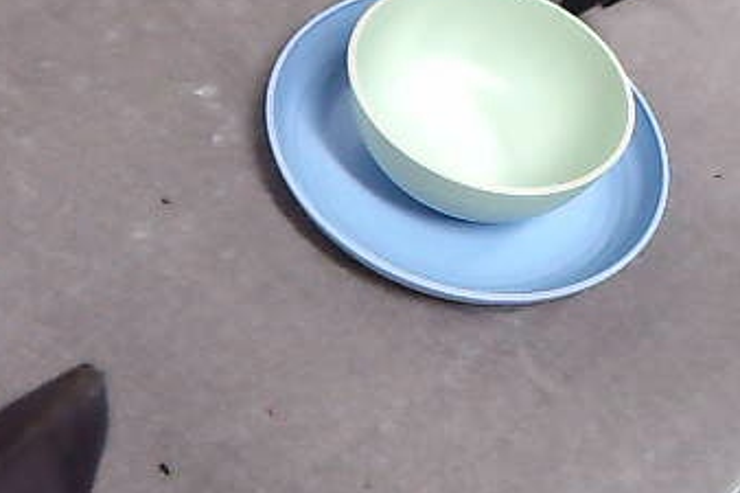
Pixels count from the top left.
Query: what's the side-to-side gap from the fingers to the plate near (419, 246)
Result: Roughly 0.028 m to the left for the plate near (419, 246).
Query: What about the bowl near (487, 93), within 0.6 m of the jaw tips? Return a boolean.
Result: true
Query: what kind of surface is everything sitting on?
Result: it's a plain greyish-brown surface with a few small dark specks on it.
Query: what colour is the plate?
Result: light blue
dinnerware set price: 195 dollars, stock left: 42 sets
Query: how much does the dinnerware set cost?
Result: 195 dollars
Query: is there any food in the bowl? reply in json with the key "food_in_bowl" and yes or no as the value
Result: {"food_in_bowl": "no"}
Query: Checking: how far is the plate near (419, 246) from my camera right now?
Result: Roughly 0.454 m from the viewpoint.
